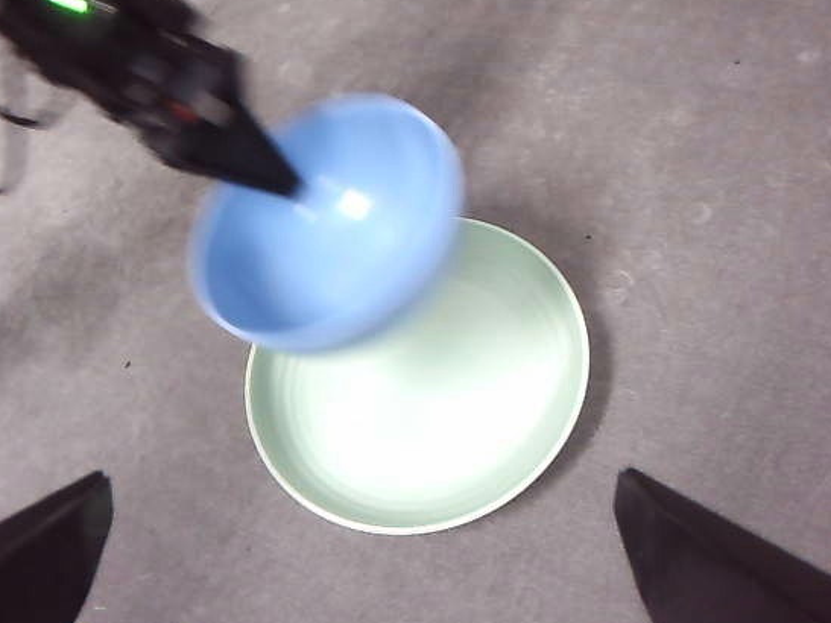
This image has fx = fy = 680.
To align with the gripper, the blue bowl at x=306, y=272 must be shifted in the image frame to the right.
The blue bowl at x=306, y=272 is the target; the vertical direction the green plate at x=406, y=432 needs to travel in the image is up.
